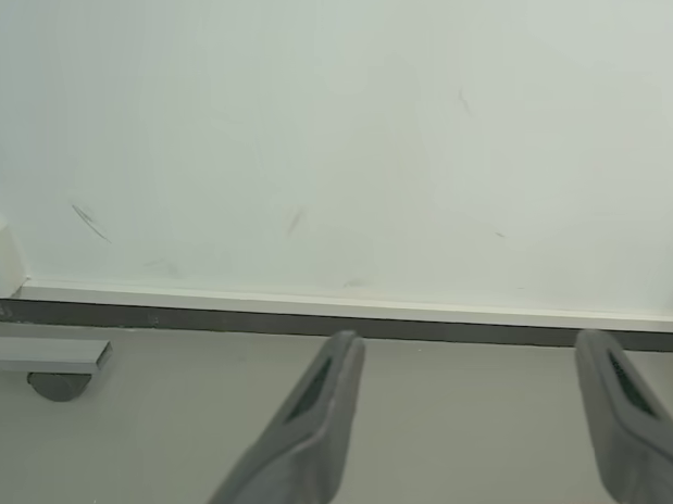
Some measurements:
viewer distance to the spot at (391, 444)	671 mm
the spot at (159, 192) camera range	767 mm
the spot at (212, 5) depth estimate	641 mm
